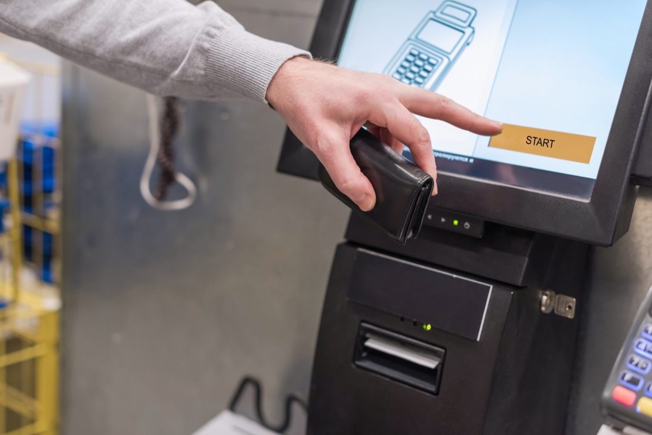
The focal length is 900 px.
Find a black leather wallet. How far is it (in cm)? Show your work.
Location: (387, 186)
Edges: (351, 140), (420, 228)
Apparent span = sqrt((420 - 351)**2 + (228 - 140)**2) = 112 px
Actual span ~ 7.9 cm
Depth = focal length * actual span / apparent span = 900 * 7.9 / 112 = 63.5 cm
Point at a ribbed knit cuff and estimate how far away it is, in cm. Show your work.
Location: (247, 61)
Edges: (206, 61), (309, 56)
Apparent span = sqrt((309 - 206)**2 + (61 - 56)**2) = 103 px
Actual span ~ 8.1 cm
Depth = focal length * actual span / apparent span = 900 * 8.1 / 103 = 70.8 cm
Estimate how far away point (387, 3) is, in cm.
77.9
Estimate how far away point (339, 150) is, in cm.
63.8
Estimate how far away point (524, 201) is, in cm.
67.6
